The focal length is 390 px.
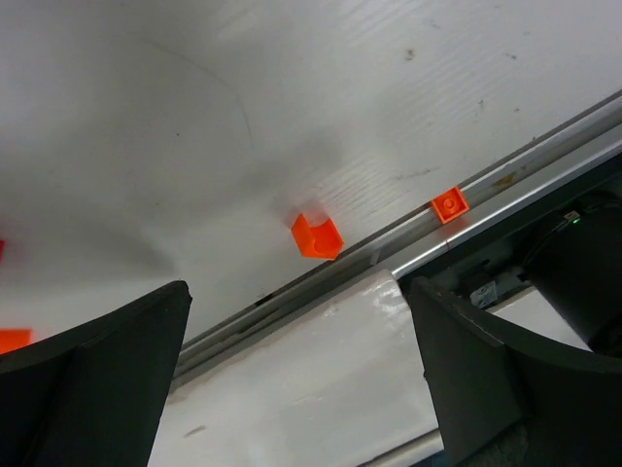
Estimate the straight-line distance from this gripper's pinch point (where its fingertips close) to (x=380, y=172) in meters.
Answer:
0.055

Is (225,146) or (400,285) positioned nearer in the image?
(225,146)

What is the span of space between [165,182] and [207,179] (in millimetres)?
13

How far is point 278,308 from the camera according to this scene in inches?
8.67

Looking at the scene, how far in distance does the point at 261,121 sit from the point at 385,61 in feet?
0.142

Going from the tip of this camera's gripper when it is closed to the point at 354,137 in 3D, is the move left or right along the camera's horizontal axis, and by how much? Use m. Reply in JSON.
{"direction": "right", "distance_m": 0.020}

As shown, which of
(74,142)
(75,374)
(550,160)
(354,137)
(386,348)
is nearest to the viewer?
(75,374)

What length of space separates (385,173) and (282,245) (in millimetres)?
53

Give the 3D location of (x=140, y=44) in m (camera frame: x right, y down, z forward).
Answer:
(-0.043, -0.048, 0.095)

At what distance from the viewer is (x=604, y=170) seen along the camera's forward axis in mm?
221

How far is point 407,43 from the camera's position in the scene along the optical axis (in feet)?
0.390

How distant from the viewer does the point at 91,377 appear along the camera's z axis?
84mm

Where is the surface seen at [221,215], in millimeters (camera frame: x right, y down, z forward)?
(-34, -8, 143)

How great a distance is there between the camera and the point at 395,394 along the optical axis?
0.358 m

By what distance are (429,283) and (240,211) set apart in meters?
0.073

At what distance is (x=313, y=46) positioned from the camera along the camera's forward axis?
110 millimetres

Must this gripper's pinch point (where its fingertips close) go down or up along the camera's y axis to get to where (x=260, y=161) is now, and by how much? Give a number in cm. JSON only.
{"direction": "up", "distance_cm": 4.5}

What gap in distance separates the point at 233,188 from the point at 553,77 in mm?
131

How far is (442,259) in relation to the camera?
0.231 metres

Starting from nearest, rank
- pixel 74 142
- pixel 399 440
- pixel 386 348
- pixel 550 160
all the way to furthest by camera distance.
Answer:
pixel 74 142 → pixel 550 160 → pixel 386 348 → pixel 399 440

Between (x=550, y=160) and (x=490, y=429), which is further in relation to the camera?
(x=550, y=160)

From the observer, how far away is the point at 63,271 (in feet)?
0.448

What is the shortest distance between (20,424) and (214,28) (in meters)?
0.095

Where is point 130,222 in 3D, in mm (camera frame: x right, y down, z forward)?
(-63, -5, 132)

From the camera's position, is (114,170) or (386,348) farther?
(386,348)

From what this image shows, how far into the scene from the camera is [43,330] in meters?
0.154

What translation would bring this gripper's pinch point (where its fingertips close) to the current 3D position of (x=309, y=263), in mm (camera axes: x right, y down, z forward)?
(4, -7, 32)
